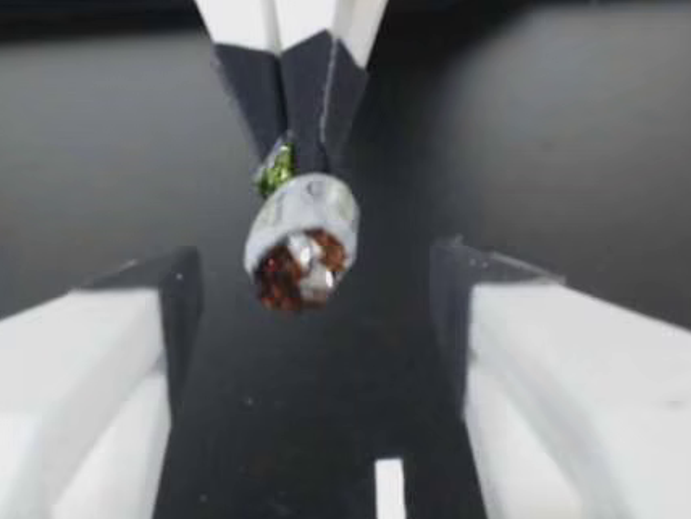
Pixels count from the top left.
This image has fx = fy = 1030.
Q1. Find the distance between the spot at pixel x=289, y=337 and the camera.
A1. 41.6 cm.

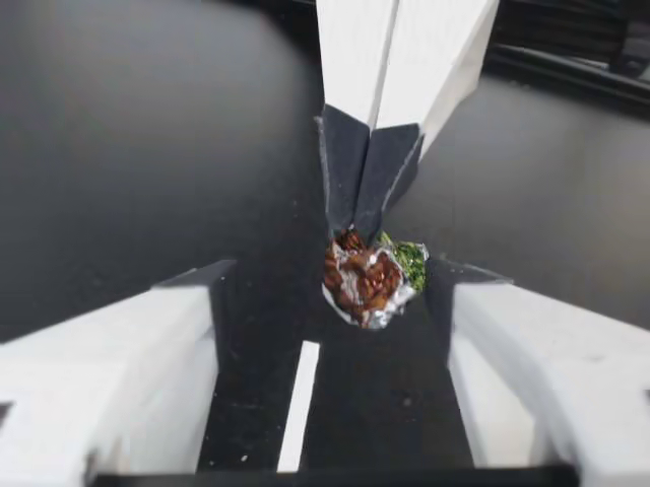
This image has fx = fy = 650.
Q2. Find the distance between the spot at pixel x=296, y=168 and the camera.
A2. 42.6 cm.

